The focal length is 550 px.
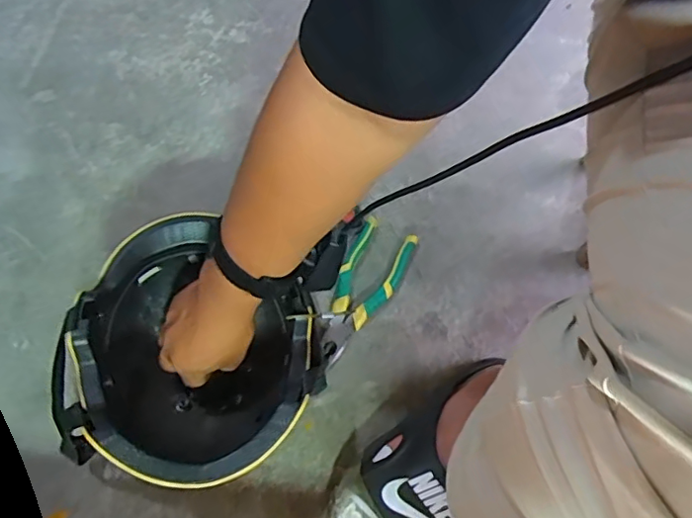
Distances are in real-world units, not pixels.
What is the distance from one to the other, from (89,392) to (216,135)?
406 mm

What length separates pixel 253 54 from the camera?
32.11 inches

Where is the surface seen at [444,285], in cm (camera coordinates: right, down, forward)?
(12.0, 3.2, 67.0)

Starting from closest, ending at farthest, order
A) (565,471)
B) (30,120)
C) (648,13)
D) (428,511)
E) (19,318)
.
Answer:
1. (565,471)
2. (648,13)
3. (428,511)
4. (19,318)
5. (30,120)

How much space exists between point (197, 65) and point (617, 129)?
69.7cm

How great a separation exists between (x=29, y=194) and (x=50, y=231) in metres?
0.070

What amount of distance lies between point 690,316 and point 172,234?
0.502 meters

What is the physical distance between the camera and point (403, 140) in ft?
1.131

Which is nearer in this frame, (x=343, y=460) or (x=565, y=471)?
(x=565, y=471)

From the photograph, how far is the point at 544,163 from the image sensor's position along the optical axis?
2.437ft

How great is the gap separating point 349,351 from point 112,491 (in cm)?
29.6

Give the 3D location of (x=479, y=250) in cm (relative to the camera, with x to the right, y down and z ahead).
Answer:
(16.9, -1.1, 69.5)

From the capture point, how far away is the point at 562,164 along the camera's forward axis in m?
0.741

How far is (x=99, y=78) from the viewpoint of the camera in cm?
80.9

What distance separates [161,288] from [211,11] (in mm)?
490

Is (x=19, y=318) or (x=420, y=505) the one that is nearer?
(x=420, y=505)

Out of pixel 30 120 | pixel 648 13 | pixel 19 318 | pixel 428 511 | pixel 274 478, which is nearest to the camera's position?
pixel 648 13

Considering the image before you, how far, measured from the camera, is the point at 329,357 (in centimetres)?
62.5

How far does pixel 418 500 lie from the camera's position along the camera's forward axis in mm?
510

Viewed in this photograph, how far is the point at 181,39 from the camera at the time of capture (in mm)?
836

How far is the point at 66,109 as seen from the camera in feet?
2.566

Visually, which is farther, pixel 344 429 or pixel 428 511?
pixel 344 429

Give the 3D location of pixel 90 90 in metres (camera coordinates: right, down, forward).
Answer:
(-0.370, -0.244, 0.798)
